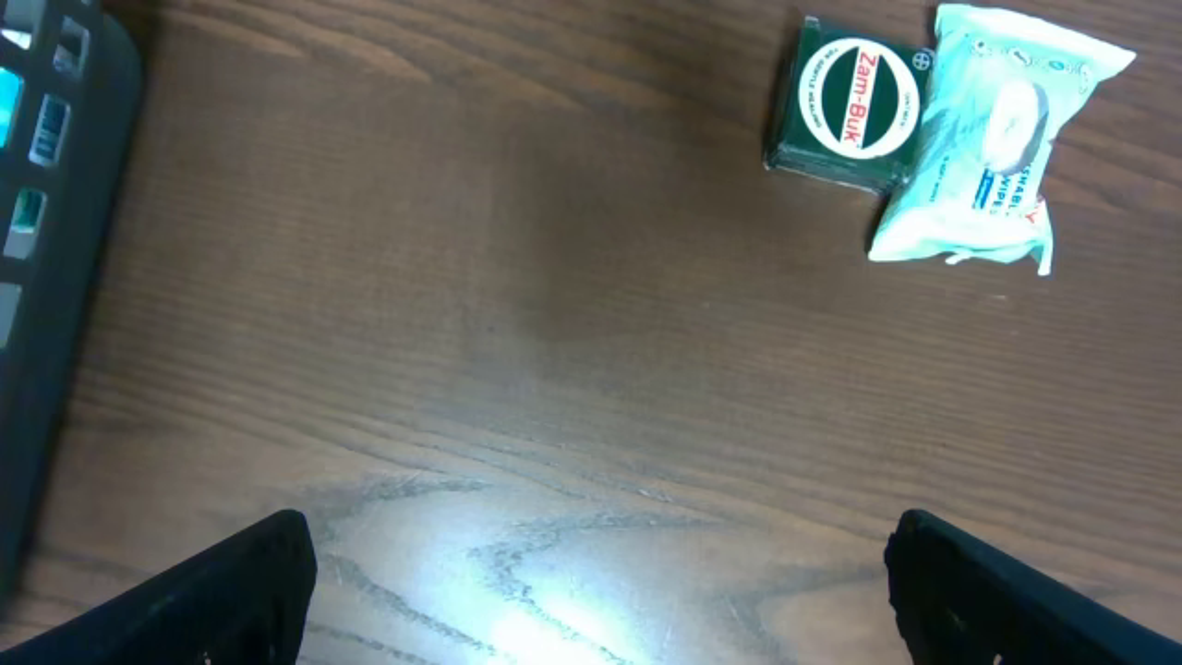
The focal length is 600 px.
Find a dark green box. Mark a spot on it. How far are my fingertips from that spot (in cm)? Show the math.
Where the fingertips would meet: at (590, 546), depth ≈ 9.5 cm
Dark green box: at (846, 109), depth ≈ 26.6 cm
Forward = object depth - fingertip depth = 26.6 - 9.5 = 17.1 cm
Right of the fingertips ≈ 11.3 cm
Down from the fingertips ≈ -13.4 cm
Straight-line distance = √(forward² + right² + down²) = √(17.1² + 11.3² + (-13.4)²) = 24.5 cm
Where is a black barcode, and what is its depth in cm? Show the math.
Position in the image: (47, 141)
Opposite edges: (42, 163), (57, 100)
Size in the image = √((57 - 42)² + (163 - 100)²) = 65 px
Real size ≈ 2.5 cm
Distance from the camera = focal length · real size / size in the image = 600 · 2.5 / 65 = 23.1 cm
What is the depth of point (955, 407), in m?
0.285
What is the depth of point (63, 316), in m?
0.260
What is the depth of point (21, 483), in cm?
25.7
